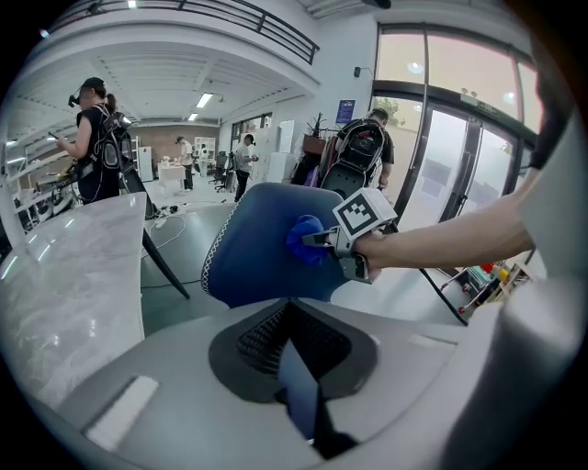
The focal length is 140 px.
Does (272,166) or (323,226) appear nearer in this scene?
(323,226)

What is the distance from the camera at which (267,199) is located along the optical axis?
29.4 cm

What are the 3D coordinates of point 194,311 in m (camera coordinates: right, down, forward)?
(-0.602, 0.481, 0.705)

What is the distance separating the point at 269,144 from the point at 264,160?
376 millimetres

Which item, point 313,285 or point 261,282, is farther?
point 313,285

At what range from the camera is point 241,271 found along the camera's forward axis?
283mm

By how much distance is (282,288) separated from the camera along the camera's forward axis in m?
0.37

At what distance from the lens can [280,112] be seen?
108.39 inches

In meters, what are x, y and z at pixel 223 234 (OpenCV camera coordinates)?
(-0.126, -0.001, 0.249)

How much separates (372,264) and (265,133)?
11.291 feet

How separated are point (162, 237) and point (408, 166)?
3.49m

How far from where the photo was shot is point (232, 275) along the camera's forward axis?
0.27m

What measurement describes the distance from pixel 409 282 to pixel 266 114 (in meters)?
5.21

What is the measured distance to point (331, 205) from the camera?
0.36 m

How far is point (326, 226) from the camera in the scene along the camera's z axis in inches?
14.06

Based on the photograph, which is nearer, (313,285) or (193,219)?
(313,285)

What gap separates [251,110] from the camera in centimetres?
352.7

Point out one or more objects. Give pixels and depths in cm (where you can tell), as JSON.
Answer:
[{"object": "marble table", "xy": [73, 274]}, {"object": "bunched cloth", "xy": [296, 246], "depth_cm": 33.2}]
